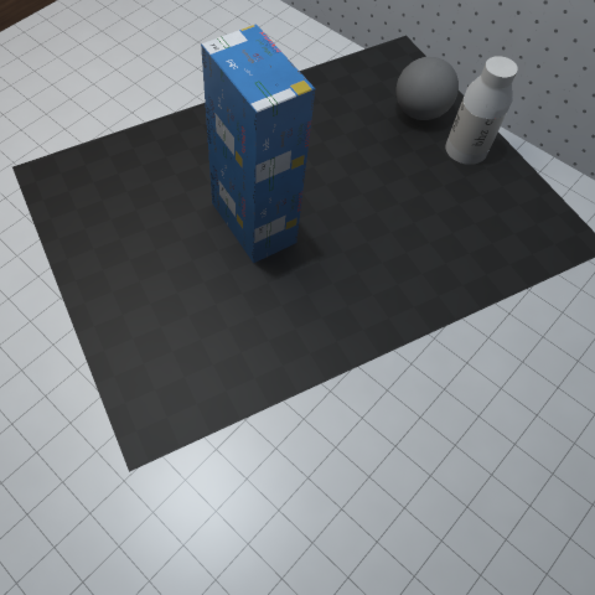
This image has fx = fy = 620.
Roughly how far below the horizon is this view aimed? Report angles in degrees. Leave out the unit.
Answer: 59
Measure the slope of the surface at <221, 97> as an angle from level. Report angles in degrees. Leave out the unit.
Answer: 90
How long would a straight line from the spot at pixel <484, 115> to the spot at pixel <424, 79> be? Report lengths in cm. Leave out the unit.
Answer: 7.9
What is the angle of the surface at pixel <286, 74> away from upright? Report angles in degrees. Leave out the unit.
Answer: 90
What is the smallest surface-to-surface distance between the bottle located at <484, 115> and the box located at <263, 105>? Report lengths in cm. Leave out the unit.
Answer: 20.8
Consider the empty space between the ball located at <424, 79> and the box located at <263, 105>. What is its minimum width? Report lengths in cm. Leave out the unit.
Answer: 18.9
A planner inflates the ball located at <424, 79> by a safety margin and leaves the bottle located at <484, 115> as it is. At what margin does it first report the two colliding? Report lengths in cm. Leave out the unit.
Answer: 1.6
